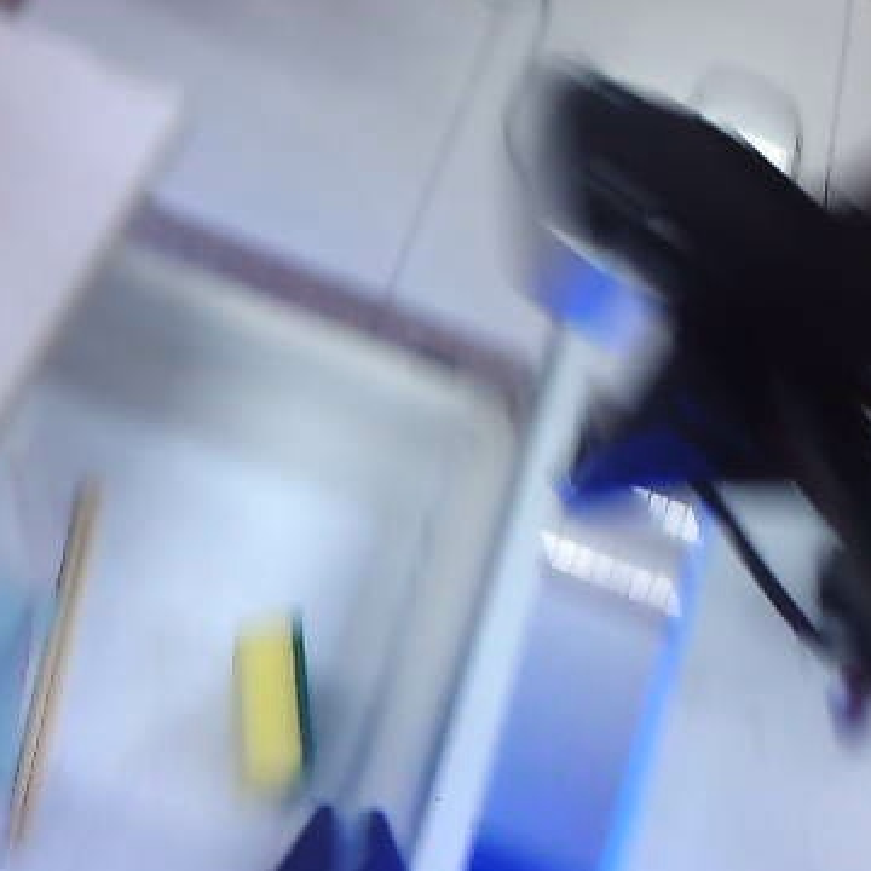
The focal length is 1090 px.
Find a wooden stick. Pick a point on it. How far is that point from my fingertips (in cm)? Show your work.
Where the fingertips would meet: at (348, 827), depth ≈ 9.5 cm
Wooden stick: at (88, 499), depth ≈ 61.6 cm
Ahead = object depth - fingertip depth = 61.6 - 9.5 = 52.1 cm
Right of the fingertips ≈ -19.7 cm
Down from the fingertips ≈ 2.5 cm
Distance = sqrt(ahead^2 + right^2 + down^2) = sqrt(52.1^2 + (-19.7)^2 + 2.5^2) = 55.8 cm
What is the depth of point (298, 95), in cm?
157.6
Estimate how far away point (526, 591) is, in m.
0.521
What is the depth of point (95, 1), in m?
1.542
